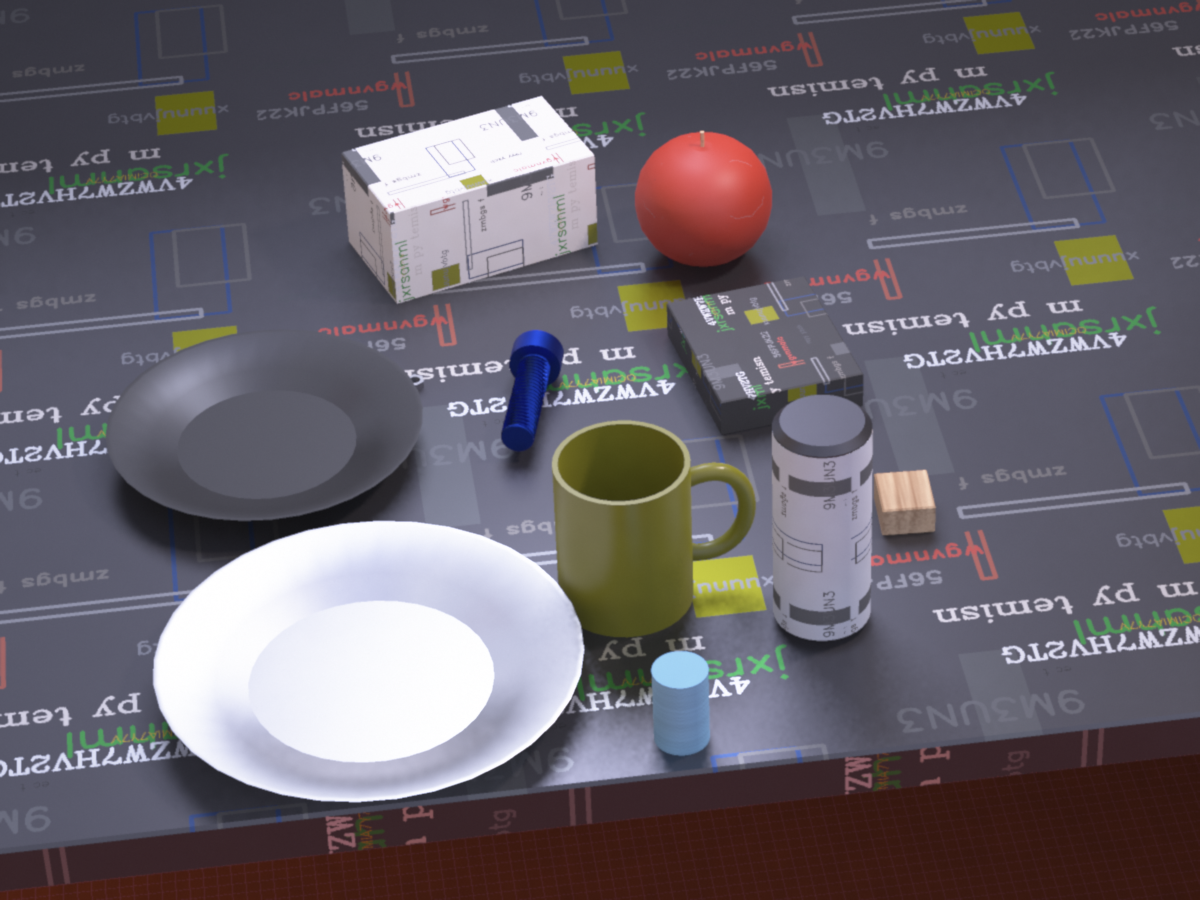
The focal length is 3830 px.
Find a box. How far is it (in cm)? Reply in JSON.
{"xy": [761, 352], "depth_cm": 224.9}
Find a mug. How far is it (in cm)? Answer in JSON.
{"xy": [633, 525], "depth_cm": 203.8}
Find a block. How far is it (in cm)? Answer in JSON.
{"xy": [904, 502], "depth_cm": 214.1}
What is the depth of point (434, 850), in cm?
305.0
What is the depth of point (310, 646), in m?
2.08
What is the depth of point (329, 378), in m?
2.27
